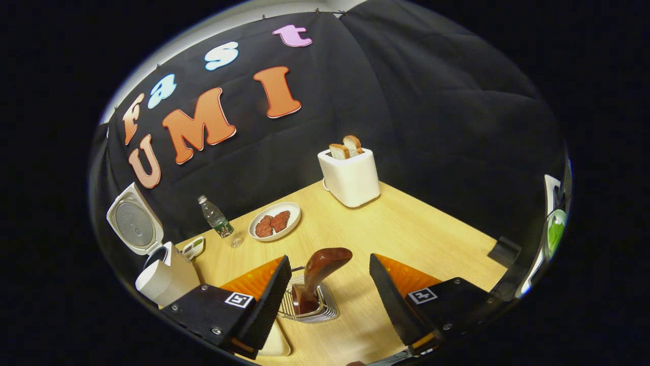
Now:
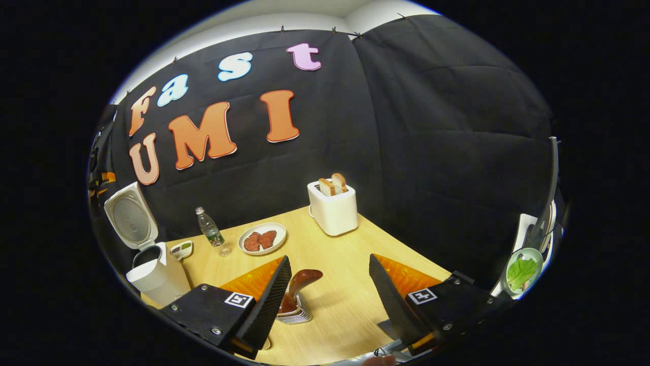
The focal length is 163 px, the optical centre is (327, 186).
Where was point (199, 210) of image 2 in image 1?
[201, 199]
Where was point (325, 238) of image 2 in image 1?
[345, 211]
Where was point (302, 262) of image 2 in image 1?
[321, 242]
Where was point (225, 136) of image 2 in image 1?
[222, 120]
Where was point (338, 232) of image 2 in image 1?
[359, 202]
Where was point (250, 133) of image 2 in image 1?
[248, 113]
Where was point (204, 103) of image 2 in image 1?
[195, 94]
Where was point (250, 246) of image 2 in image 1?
[262, 232]
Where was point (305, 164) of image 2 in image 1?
[313, 136]
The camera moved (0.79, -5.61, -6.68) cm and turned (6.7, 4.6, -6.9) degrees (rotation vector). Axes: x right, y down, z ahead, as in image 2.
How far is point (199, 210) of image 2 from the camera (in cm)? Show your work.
In image 1: (201, 199)
Lens distortion: too large to triangulate
Estimated depth ≈ 42.1 cm
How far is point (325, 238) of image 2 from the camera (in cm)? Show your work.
In image 1: (345, 211)
Lens distortion: too large to triangulate
Estimated depth ≈ 53.5 cm
